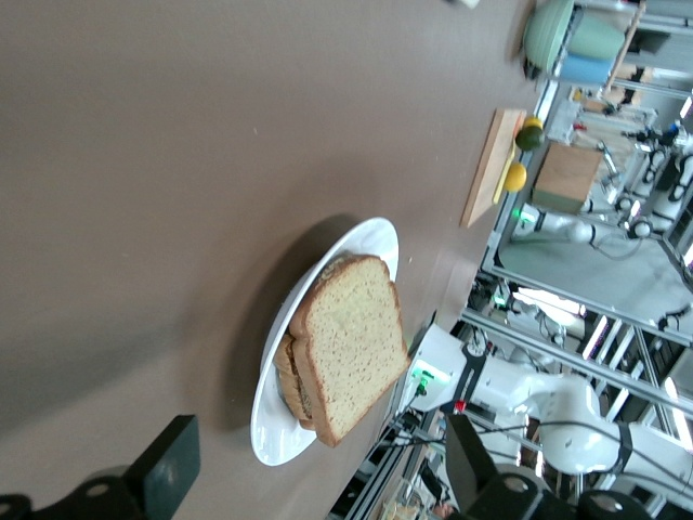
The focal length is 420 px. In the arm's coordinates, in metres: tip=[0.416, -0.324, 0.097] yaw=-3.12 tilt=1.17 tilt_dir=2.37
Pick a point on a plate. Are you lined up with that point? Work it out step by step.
Plate: at (279, 439)
Going straight down, the gripper lands at: (138, 314)
Error right in the image ~ 0.033 m
Error up in the image ~ -0.192 m
Image right, in the arm's axes = (cos(yaw), sin(yaw)) = (cos(-3.12), sin(-3.12)) = (-1.000, -0.022)
Image up, in the arm's axes = (-sin(yaw), cos(yaw)) = (0.022, -1.000)
Move = error right * image right + error up * image up = 0.033 * (-1.000, -0.022) + (-0.192) * (0.022, -1.000) = (-0.037, 0.191) m
Goal = tip + move = (0.416, -0.324) + (-0.037, 0.191) = (0.379, -0.133) m
Length of the move = sqrt((-0.037)**2 + 0.191**2) = 0.195 m
Lined up (within 0.02 m)? 0.195 >= 0.02, so no
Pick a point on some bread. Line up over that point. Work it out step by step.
Bread: at (350, 347)
Going straight down, the gripper lands at: (138, 314)
Error right in the image ~ 0.105 m
Error up in the image ~ -0.127 m
Image right, in the arm's axes = (cos(yaw), sin(yaw)) = (cos(-3.12), sin(-3.12)) = (-1.000, -0.022)
Image up, in the arm's axes = (-sin(yaw), cos(yaw)) = (0.022, -1.000)
Move = error right * image right + error up * image up = 0.105 * (-1.000, -0.022) + (-0.127) * (0.022, -1.000) = (-0.108, 0.125) m
Goal = tip + move = (0.416, -0.324) + (-0.108, 0.125) = (0.308, -0.199) m
Length of the move = sqrt((-0.108)**2 + 0.125**2) = 0.165 m
Lined up before moving (within 0.02 m)? 0.165 >= 0.02, so no
